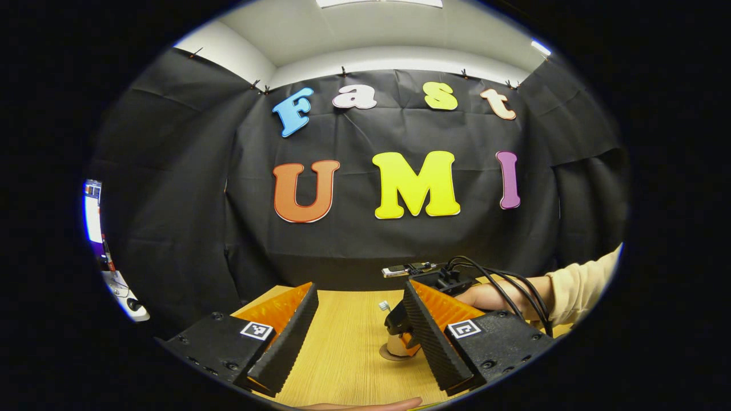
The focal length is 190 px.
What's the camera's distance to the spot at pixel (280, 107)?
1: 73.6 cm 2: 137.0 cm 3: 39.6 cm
1: 73.6 cm
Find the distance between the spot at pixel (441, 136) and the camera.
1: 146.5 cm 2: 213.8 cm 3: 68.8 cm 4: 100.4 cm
3: 68.8 cm
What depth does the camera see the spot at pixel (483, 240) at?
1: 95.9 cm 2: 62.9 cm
2: 62.9 cm
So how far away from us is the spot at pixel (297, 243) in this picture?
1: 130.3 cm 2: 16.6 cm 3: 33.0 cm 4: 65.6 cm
4: 65.6 cm
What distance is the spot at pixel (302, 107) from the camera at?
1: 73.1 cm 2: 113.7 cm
1: 73.1 cm
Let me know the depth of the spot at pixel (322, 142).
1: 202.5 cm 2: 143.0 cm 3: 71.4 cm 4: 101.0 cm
3: 71.4 cm
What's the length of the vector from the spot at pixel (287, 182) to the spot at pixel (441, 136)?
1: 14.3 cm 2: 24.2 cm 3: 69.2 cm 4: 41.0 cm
3: 69.2 cm
